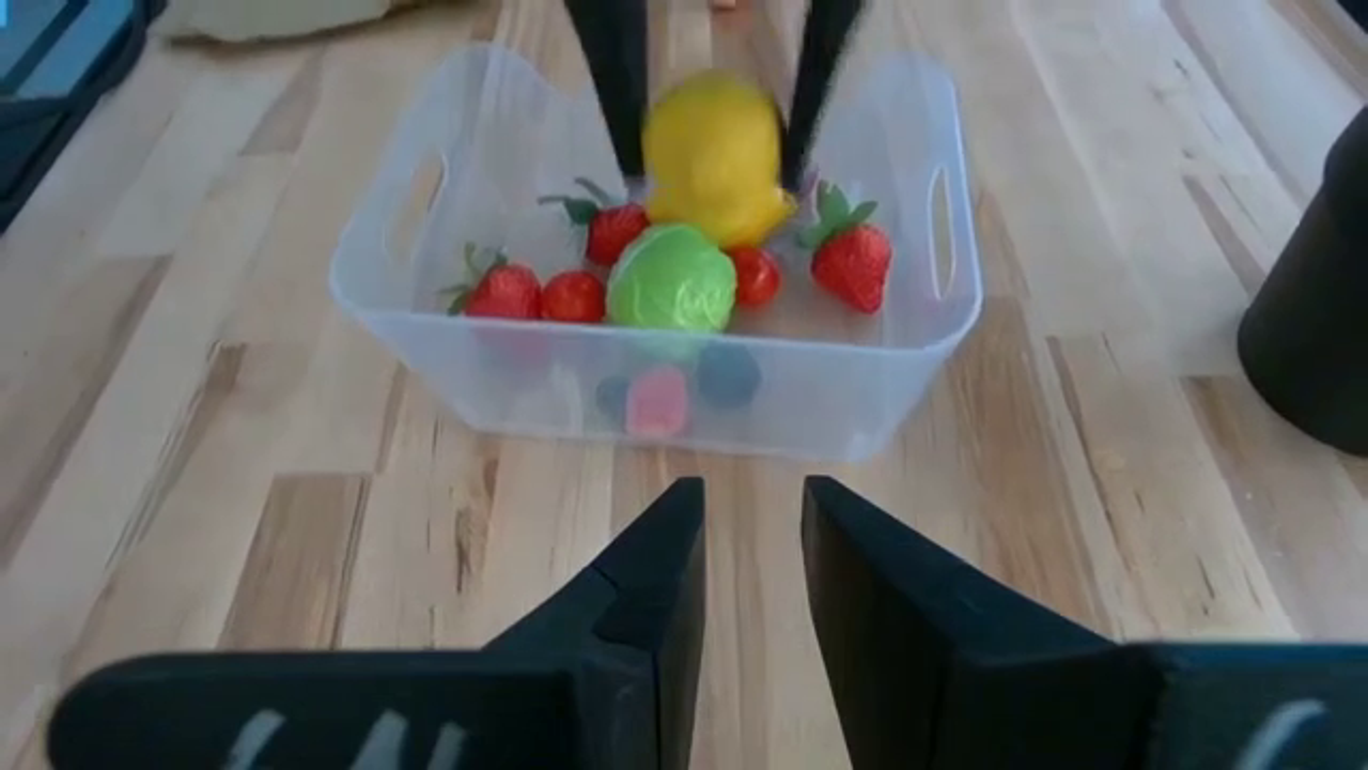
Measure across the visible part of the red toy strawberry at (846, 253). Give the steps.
Actual size ≈ 4.3 cm
Edges: (833, 292), (865, 201)
Size in pixels = √((865 - 833)² + (292 - 201)²) = 96 px
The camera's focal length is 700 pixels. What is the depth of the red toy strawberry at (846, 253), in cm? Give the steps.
Depth = focal length · actual size / size in pixels = 700 · 4.3 / 96 = 31.4 cm
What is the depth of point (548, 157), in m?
0.34
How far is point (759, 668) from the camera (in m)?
0.22
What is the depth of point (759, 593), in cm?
23.6
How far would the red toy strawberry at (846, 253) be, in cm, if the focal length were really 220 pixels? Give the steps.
Depth = focal length · actual size / size in pixels = 220 · 4.3 / 96 = 9.9 cm
